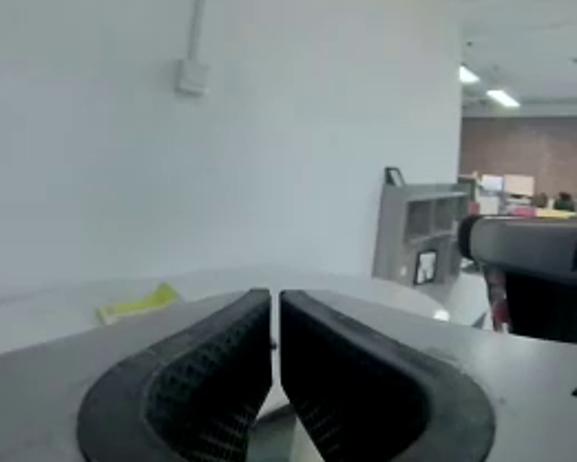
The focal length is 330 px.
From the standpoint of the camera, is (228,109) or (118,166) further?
(228,109)

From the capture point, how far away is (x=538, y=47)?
2.94 metres

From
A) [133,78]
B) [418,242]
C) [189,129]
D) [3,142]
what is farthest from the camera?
[418,242]

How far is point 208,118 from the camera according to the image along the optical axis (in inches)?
35.55

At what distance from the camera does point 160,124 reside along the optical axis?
0.81 metres

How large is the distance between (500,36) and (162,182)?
12.398 feet

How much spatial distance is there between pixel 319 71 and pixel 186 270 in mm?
841

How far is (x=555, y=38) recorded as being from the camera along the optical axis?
8.590ft

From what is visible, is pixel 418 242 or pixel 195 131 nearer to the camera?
pixel 195 131

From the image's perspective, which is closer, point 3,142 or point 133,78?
point 3,142

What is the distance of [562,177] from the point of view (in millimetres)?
4961

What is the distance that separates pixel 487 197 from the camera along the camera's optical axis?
4.03m

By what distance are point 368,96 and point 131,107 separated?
1.02 metres

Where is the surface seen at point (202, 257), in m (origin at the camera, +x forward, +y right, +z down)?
(1.013, -0.257, 0.086)

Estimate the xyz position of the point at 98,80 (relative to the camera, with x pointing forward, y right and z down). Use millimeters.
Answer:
(677, -467, -343)

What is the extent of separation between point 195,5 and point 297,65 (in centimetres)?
42.5

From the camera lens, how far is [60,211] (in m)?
0.71

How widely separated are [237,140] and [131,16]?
0.48 metres

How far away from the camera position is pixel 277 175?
1.13m

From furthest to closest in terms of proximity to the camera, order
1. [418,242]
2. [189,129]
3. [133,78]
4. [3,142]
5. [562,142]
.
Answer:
[562,142] → [418,242] → [189,129] → [133,78] → [3,142]

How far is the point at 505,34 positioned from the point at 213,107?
353.6cm

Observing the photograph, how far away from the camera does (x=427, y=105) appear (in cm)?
176.1

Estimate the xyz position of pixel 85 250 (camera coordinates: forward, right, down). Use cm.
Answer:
(77.7, -50.4, 7.3)
